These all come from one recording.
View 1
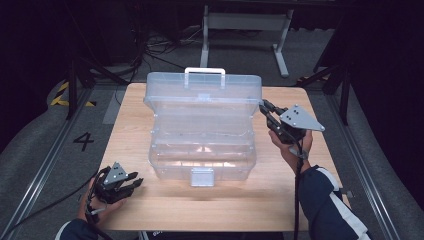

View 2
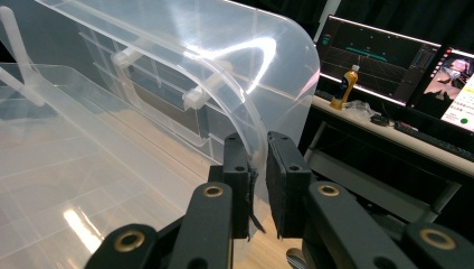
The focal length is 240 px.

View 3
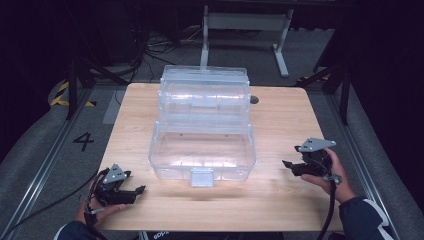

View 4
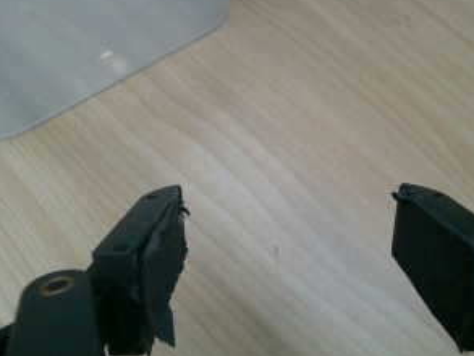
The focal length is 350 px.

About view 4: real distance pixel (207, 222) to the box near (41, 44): 0.5 ft.
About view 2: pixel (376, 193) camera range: 4.9 ft.
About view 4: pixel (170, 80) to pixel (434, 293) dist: 0.6 ft.
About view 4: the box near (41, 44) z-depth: 0.7 ft.
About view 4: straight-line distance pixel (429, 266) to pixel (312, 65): 0.6 ft.
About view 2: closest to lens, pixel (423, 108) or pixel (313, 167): Pixel (423, 108).
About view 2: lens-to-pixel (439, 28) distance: 4.3 ft.
